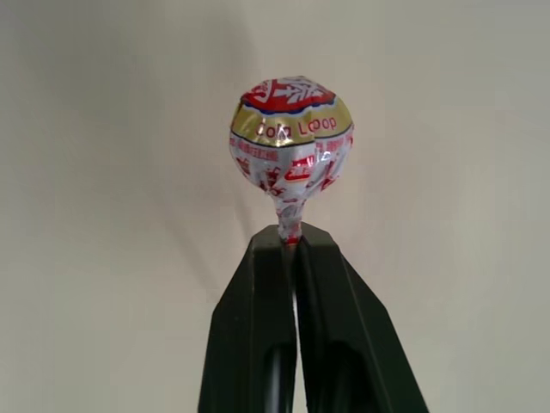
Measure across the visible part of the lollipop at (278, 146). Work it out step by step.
Real size ≈ 2.8 cm
Edges: (233, 116), (332, 181)
Size in pixels = √((332 − 233)² + (181 − 116)²) = 118 px
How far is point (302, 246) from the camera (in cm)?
8.1
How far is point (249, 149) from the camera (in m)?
0.08
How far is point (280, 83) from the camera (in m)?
0.08
